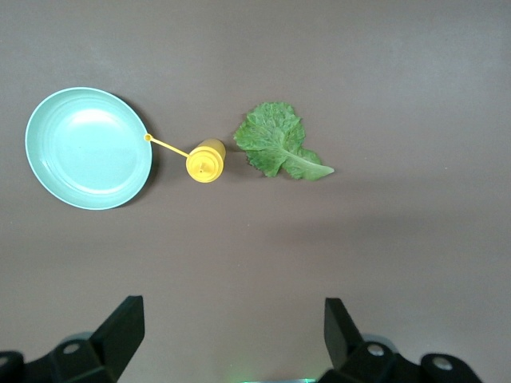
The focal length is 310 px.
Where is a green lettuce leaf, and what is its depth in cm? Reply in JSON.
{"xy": [270, 135], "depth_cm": 51.5}
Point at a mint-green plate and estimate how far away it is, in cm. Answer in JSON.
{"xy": [89, 155], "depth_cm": 51.9}
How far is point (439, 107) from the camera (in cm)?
53.7
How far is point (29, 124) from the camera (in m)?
0.48
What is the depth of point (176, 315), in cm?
60.9
